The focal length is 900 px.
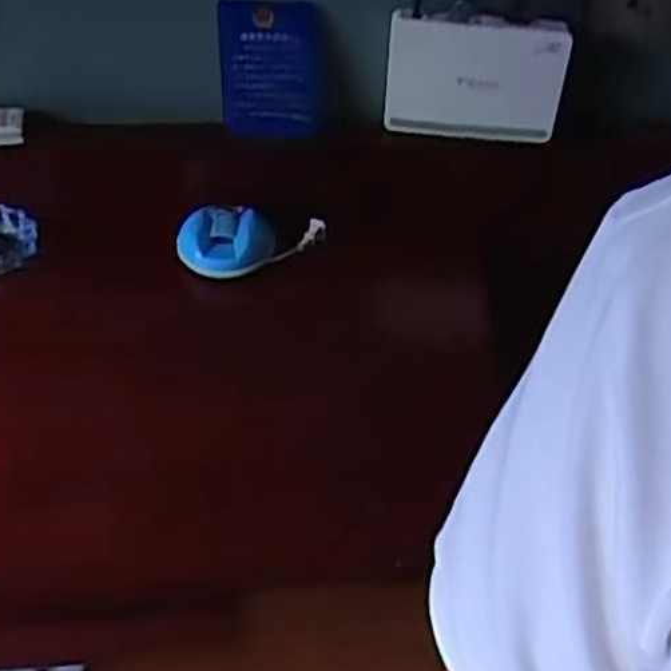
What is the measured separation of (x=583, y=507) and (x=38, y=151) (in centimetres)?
97.5

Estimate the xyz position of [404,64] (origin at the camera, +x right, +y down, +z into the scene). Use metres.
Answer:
(0.079, -0.307, 1.034)

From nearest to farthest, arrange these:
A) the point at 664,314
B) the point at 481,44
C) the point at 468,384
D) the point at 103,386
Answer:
the point at 664,314, the point at 481,44, the point at 103,386, the point at 468,384

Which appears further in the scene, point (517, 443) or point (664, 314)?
point (517, 443)

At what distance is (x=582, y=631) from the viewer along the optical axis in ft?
1.01

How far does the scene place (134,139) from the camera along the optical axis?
1.11 m

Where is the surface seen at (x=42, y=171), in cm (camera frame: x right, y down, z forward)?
(-35.8, -19.9, 112.1)

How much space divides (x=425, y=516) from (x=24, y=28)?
3.015 ft

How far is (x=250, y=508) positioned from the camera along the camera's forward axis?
1356 millimetres

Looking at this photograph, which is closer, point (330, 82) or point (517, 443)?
point (517, 443)

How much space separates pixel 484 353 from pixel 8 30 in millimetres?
793

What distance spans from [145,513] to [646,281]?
1110mm

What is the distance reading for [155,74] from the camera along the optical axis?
123.4 cm

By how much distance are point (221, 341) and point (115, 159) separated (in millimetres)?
260

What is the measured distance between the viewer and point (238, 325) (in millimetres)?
1185

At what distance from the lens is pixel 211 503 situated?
132.7 cm

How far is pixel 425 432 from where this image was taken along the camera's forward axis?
1.43m

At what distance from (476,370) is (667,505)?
46.31 inches

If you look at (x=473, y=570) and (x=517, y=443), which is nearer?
(x=517, y=443)

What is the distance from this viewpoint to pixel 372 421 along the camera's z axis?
1369 millimetres

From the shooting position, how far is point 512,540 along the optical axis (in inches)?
12.70

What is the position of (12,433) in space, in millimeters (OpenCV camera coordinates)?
(-389, 119, 1097)

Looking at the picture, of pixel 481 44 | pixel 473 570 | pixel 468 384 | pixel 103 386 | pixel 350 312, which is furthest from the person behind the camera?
pixel 468 384
